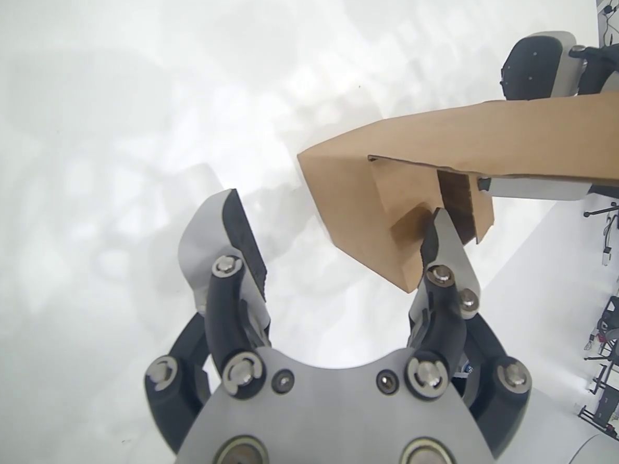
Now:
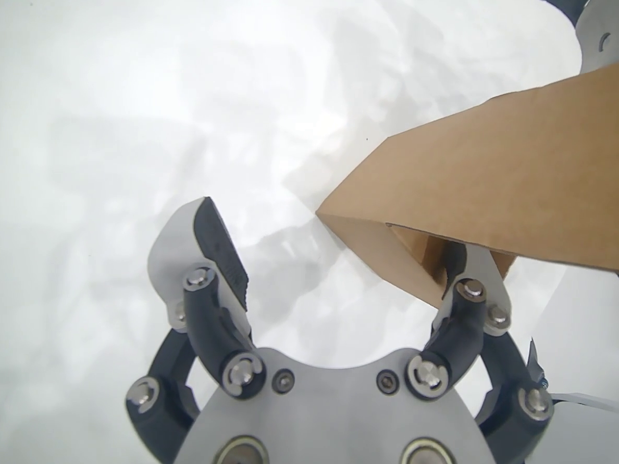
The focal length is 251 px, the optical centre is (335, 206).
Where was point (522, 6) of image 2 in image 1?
[523, 4]
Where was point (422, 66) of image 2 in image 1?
[423, 30]
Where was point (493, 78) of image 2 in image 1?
[484, 63]
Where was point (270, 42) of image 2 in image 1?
out of view
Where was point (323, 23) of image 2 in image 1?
out of view
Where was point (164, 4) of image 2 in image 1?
out of view
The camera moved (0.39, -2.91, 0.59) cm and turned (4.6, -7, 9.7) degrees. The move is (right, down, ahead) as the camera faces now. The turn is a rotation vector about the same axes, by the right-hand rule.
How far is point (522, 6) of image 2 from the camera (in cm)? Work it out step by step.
Same point in image 1: (523, 4)
Lens distortion: too large to triangulate
Depth ≈ 25.4 cm
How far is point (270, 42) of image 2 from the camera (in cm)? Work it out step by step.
Same point in image 1: out of view, so can't triangulate
Depth ≈ 15.0 cm
